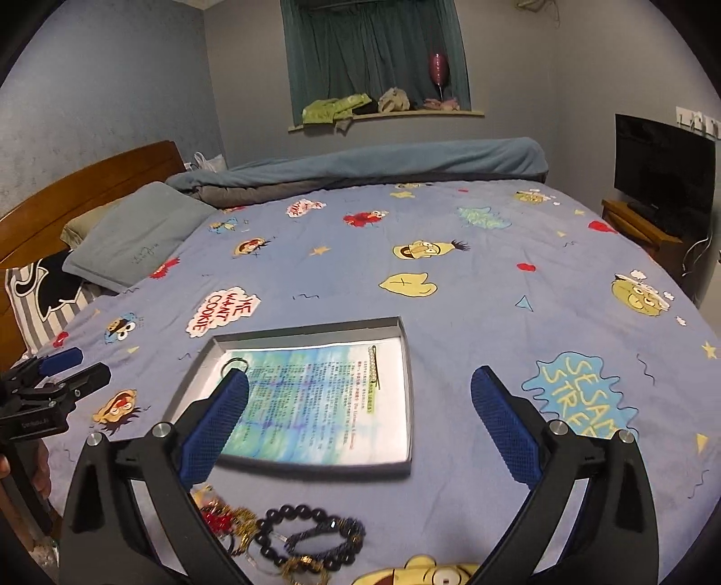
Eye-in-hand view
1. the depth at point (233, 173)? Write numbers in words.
one hundred nineteen centimetres
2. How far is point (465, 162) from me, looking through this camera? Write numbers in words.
ninety-nine centimetres
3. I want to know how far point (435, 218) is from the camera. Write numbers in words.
seventy centimetres
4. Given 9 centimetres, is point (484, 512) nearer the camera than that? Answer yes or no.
no
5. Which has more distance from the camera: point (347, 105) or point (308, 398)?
point (347, 105)
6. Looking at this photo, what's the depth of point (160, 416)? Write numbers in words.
thirty centimetres
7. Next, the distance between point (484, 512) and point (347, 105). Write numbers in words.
two hundred thirty-six centimetres
